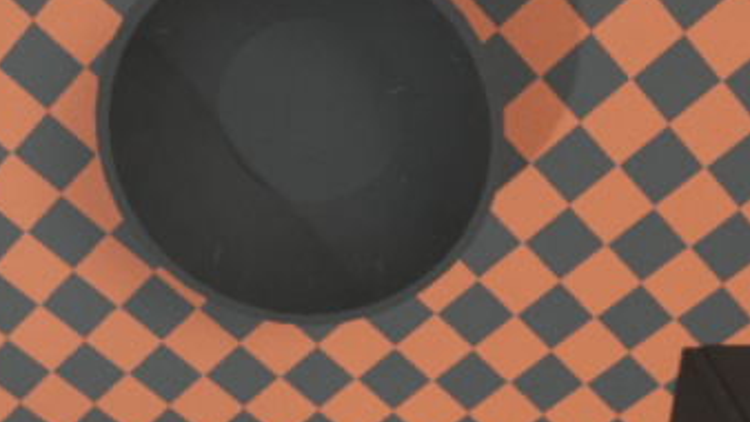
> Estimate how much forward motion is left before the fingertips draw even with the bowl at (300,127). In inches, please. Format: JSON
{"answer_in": 4.6}
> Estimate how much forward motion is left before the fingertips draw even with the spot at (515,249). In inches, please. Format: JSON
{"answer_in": 4.7}
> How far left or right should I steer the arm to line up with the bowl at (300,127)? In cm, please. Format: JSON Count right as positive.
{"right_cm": -1.3}
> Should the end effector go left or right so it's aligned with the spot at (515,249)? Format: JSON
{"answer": "right"}
